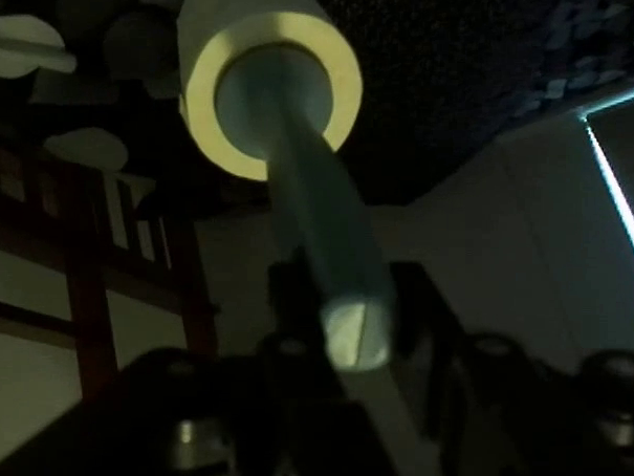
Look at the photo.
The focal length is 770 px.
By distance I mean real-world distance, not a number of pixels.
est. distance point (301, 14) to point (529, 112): 1.29 meters.
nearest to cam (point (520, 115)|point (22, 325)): Point (22, 325).
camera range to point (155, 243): 1.56 meters.
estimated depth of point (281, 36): 0.23 meters.
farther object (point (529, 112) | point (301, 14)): Point (529, 112).
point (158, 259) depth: 1.56 meters.
